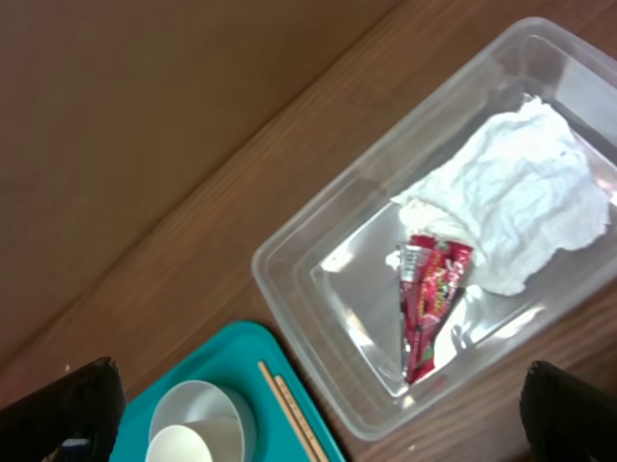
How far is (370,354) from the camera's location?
0.426m

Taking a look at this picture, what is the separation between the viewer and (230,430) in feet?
1.388

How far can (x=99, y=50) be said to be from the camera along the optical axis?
35.6cm

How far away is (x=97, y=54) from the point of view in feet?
1.172

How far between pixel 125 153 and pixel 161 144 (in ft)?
0.129

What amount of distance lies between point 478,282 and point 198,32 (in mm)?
347

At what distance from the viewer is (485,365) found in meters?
0.331

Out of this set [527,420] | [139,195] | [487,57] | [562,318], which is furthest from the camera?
[139,195]

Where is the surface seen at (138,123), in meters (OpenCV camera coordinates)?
(-0.176, -0.111, 0.434)

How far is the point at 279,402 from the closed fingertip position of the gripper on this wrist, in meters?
0.387

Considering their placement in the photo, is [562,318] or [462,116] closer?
[562,318]

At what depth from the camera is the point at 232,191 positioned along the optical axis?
53.9 centimetres

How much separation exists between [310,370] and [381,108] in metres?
0.298

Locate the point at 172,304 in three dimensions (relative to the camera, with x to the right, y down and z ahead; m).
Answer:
(-0.174, 0.095, 0.544)

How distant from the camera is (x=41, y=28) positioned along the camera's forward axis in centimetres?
32.1

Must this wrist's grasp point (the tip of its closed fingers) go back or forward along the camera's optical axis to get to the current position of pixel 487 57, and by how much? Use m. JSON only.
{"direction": "forward", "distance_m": 0.233}

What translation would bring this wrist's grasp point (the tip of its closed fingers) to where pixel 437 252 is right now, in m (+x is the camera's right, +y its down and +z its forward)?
(0.111, -0.016, 0.269)

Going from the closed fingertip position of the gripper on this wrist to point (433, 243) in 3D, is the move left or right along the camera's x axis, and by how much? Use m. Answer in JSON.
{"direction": "right", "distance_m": 0.110}

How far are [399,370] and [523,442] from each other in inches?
4.78

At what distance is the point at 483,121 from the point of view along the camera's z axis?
403 mm

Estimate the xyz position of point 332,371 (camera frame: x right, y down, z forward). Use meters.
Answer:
(0.025, 0.143, 0.425)

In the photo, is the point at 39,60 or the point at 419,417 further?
the point at 419,417

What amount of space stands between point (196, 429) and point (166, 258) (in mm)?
243

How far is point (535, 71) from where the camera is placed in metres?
0.365

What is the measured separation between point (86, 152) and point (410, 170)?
331mm

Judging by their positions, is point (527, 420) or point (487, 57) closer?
point (527, 420)

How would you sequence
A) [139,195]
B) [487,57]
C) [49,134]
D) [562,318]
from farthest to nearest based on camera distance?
[139,195] → [49,134] → [562,318] → [487,57]
